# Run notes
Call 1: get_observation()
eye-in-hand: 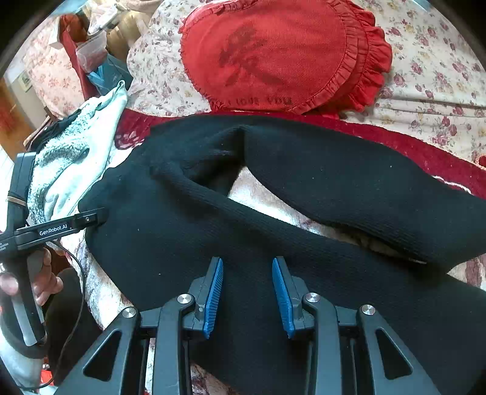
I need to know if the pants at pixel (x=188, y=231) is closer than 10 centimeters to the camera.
No.
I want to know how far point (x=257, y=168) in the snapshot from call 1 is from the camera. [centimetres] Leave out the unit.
15.6
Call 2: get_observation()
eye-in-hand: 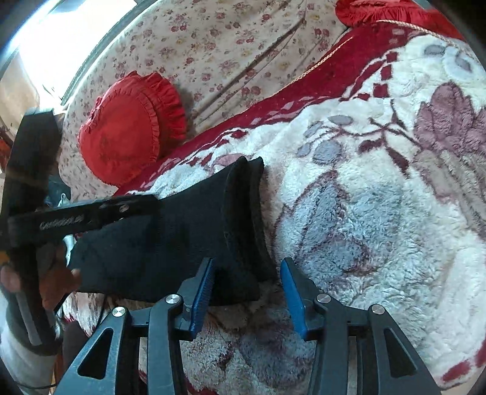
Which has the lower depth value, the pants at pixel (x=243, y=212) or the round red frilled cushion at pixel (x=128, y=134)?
pants
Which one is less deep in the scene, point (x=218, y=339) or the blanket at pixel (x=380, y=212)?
blanket at pixel (x=380, y=212)
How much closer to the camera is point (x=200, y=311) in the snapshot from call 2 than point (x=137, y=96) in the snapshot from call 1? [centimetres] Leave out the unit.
42.1
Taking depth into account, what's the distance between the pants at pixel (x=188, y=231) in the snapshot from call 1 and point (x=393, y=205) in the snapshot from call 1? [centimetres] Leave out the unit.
15.6
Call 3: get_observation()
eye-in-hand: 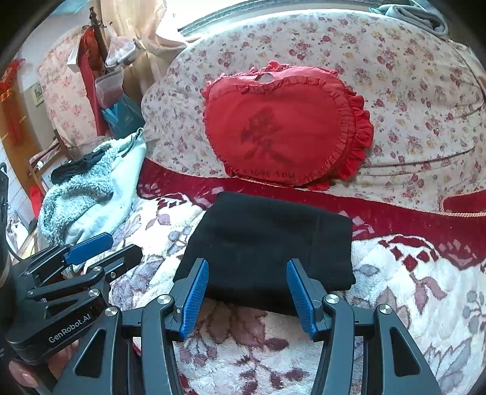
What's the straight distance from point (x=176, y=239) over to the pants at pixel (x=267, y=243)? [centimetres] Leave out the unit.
18.5
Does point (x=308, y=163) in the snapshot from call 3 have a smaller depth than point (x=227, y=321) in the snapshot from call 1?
No.
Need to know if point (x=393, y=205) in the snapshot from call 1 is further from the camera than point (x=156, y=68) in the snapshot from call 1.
No.
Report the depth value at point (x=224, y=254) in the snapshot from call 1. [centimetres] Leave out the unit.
12.6
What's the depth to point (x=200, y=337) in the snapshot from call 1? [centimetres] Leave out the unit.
6.5
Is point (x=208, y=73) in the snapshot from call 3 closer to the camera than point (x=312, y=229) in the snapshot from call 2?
No.
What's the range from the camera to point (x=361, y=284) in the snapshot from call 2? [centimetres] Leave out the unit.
8.4
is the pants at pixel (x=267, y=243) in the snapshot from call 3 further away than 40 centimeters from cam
No.
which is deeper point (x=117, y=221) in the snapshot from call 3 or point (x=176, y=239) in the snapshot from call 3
point (x=117, y=221) in the snapshot from call 3
